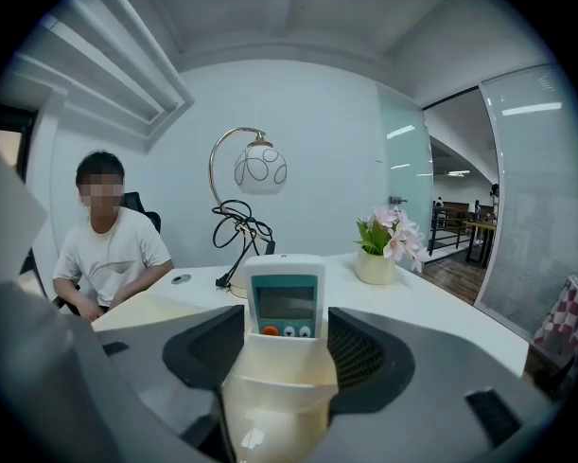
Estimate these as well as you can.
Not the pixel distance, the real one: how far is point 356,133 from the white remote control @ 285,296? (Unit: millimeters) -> 1589
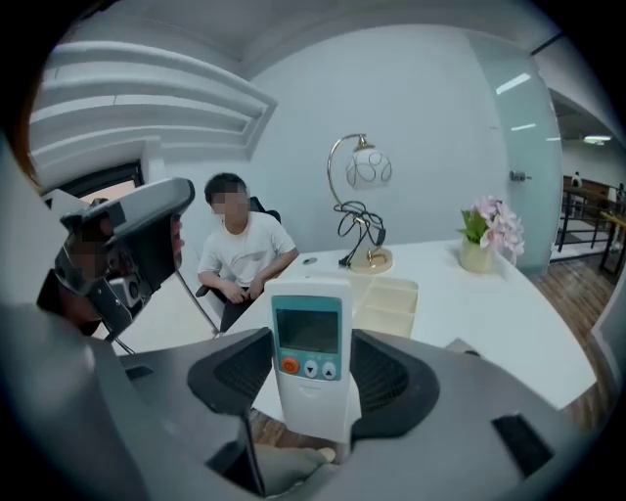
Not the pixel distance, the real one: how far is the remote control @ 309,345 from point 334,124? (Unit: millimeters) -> 1403
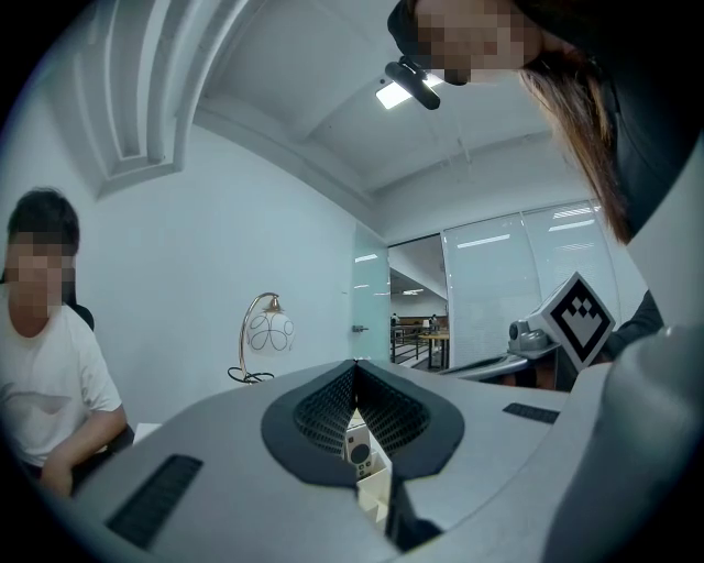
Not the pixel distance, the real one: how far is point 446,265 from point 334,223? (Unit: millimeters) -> 1549
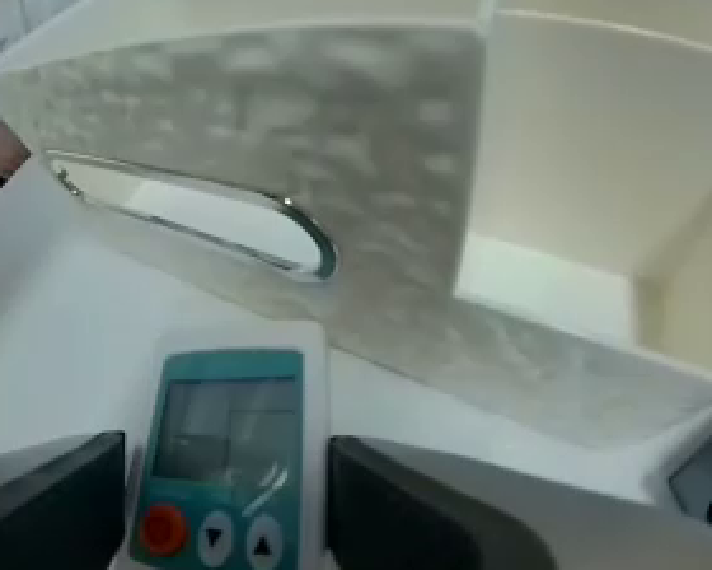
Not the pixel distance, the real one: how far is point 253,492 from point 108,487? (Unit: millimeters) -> 35
